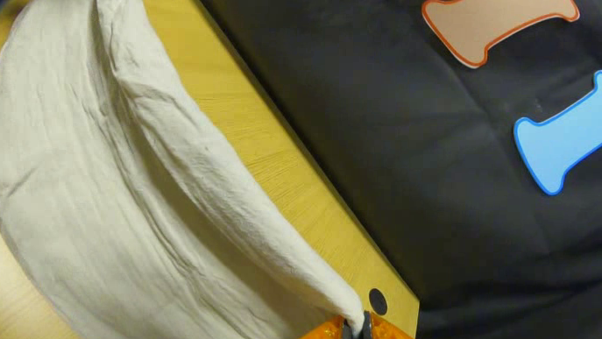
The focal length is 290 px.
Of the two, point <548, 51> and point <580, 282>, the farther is point <580, 282>.
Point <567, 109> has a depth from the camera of 29 cm.
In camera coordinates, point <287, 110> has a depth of 50 cm.
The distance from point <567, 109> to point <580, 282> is 49 cm.
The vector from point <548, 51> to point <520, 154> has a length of 21 cm.
